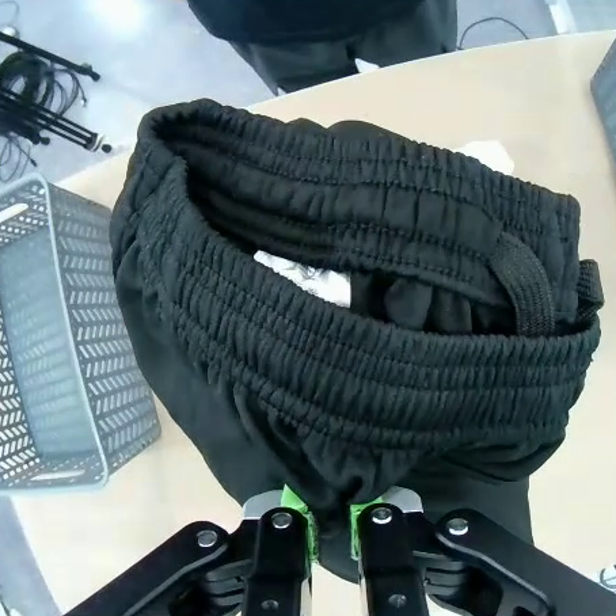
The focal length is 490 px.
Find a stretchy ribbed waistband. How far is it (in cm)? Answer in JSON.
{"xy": [357, 362], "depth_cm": 10.5}
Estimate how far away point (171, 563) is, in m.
0.089
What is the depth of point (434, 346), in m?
0.107
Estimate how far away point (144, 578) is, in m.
0.084
